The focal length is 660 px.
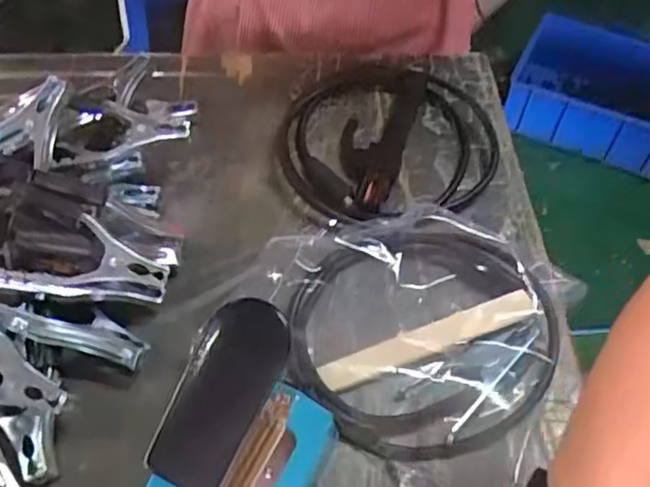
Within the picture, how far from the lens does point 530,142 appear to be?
1.920 m

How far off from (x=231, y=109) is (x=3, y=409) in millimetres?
411

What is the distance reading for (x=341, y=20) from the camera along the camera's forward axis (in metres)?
1.078

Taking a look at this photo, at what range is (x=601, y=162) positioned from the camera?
1929 mm

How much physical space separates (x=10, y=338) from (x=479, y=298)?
407 mm

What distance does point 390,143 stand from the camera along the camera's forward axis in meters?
0.722

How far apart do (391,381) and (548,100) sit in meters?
1.488

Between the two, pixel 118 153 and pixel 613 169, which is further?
pixel 613 169

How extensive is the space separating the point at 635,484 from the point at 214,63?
0.632 m

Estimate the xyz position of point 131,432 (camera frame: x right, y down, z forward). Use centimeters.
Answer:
(-15.2, 14.9, 51.7)

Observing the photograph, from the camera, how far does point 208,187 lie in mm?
695

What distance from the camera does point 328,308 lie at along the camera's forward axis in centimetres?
58.9

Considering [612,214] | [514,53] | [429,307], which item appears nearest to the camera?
[429,307]

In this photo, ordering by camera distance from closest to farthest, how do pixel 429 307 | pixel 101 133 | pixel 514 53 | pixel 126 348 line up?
pixel 126 348 < pixel 429 307 < pixel 101 133 < pixel 514 53

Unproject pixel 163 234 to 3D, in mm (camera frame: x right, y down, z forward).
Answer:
(-152, -8, 619)

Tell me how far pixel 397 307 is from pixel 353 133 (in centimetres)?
22.7

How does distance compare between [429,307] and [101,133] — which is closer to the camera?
[429,307]

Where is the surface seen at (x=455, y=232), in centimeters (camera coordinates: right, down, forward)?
(12.6, -1.0, 63.4)

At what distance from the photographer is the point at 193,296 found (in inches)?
24.01

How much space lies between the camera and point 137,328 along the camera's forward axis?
0.576 metres

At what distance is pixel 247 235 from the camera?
25.81 inches

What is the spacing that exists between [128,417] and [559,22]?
2017mm

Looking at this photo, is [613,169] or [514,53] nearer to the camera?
[613,169]
